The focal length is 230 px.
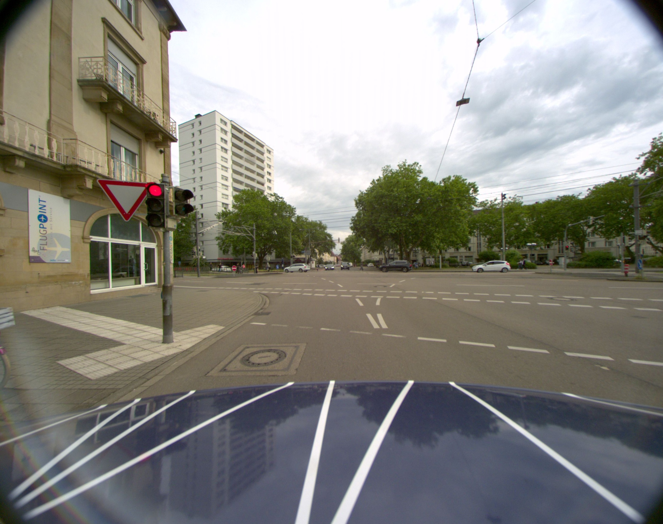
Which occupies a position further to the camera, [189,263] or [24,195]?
[189,263]

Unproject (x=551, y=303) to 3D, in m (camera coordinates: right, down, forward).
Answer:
(7.86, 1.40, 8.38)

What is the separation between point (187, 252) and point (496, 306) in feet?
241

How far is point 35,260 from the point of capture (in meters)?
7.12

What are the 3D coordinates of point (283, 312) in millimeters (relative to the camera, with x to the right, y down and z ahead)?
(-1770, 1695, 8260)

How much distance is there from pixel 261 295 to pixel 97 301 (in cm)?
628

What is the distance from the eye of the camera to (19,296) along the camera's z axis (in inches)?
266

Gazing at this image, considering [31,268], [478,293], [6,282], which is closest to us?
[6,282]

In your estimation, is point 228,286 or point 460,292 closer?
point 460,292

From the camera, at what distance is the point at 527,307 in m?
7.85

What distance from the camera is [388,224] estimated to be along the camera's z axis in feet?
127

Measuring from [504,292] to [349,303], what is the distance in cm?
783

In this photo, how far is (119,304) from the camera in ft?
29.9

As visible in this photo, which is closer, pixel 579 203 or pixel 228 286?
pixel 228 286

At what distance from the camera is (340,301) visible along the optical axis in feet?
32.5

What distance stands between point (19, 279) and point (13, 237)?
1221mm

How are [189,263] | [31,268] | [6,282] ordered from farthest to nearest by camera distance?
[189,263]
[31,268]
[6,282]

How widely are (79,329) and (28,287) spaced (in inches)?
123

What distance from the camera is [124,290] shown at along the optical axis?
10.4 meters

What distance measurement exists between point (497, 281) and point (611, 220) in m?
60.7

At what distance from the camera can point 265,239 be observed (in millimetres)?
61178

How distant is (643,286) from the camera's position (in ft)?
38.7

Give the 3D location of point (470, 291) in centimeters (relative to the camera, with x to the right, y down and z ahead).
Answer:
(690, 136, 1172)
